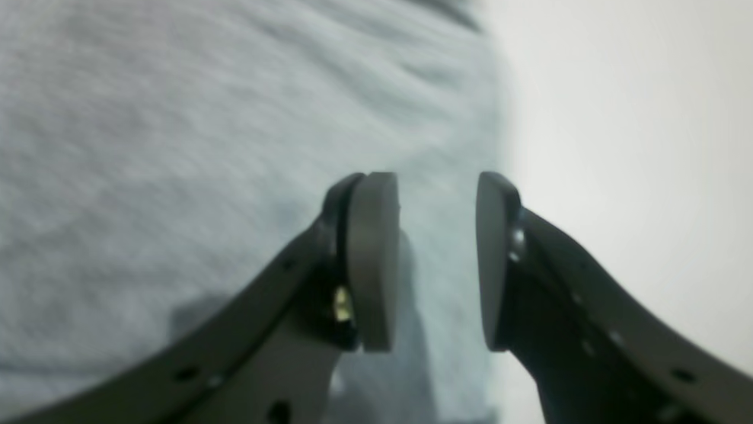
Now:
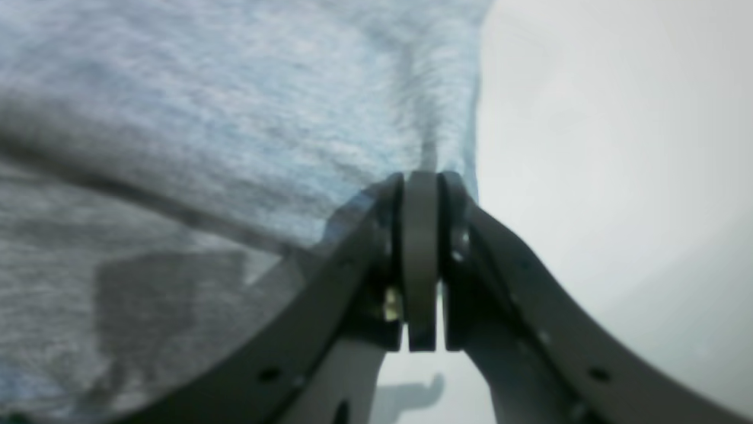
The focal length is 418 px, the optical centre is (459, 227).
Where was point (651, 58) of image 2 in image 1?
[679, 184]
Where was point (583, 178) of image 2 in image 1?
hidden
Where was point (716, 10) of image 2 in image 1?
[749, 129]
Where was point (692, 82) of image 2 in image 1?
[727, 204]
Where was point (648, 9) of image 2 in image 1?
[673, 137]
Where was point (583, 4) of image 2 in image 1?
[604, 139]
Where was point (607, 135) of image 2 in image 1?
[635, 265]
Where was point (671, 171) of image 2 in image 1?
[710, 296]
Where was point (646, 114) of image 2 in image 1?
[677, 241]
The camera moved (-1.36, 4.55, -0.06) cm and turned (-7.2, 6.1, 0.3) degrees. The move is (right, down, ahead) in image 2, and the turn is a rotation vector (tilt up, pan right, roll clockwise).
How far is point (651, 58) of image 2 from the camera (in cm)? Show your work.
Match in image 1: (679, 184)
Lens distortion: small
Corrected for the turn = (679, 184) rotated by (7.2, -6.1, -0.3) degrees = (628, 132)
Parallax in y = 132 - 58 = 74 px
Pixels from centre = 132 - 227 = -95 px
Depth = (focal length * move down - pixels from centre * move ahead) / parallax = (418 * 4.55 - (-95) * (-0.06)) / 74 = (1901.9 - 5.7) / 74 = 1896.2 / 74 = 25.6 cm
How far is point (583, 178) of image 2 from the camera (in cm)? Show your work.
Match in image 1: hidden, so can't triangulate
Estimated depth ~ 24.8 cm
